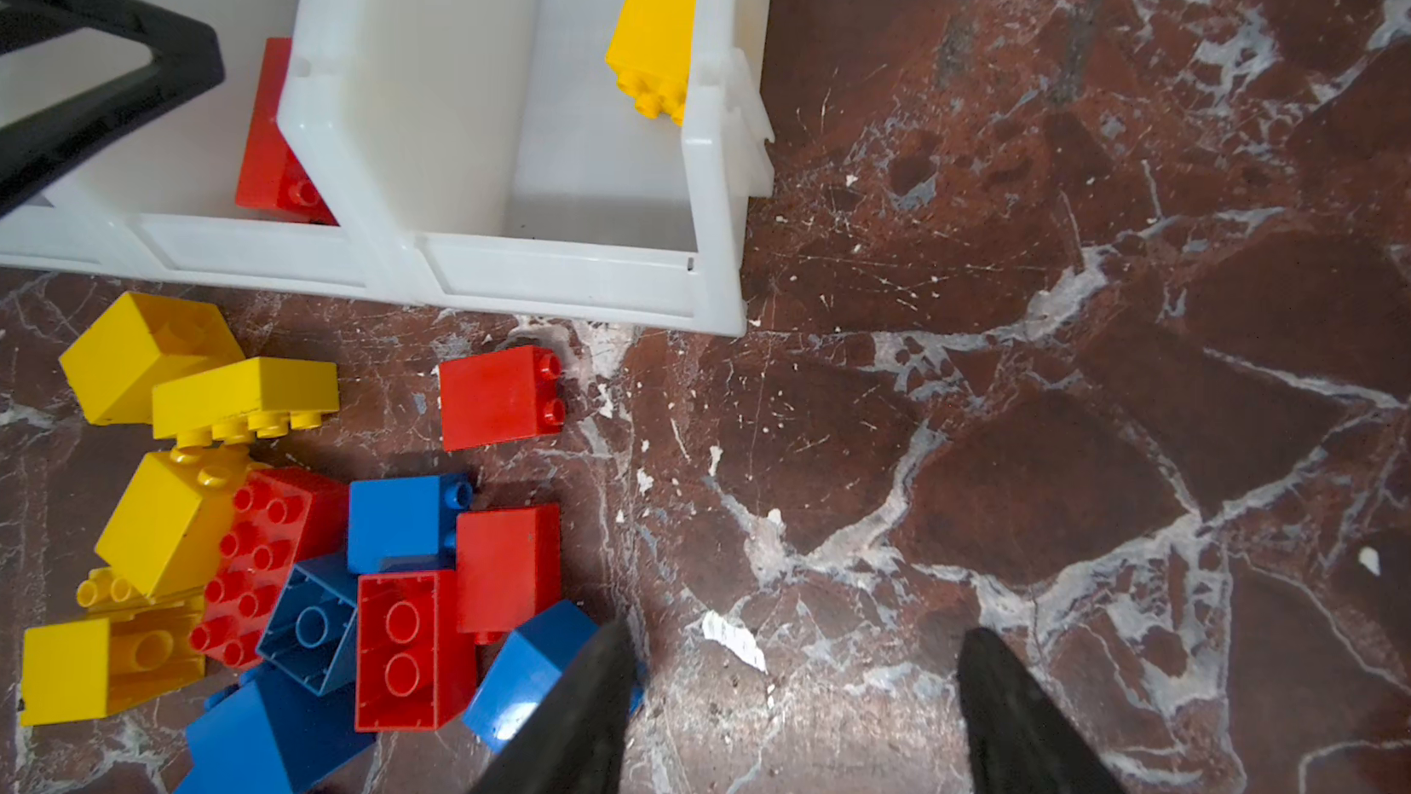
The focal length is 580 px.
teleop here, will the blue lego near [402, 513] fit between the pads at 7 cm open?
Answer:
yep
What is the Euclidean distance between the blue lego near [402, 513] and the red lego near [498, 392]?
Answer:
The vector from the blue lego near [402, 513] to the red lego near [498, 392] has a length of 5.6 cm.
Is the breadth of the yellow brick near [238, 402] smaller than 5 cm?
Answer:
yep
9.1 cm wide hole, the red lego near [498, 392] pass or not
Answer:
yep
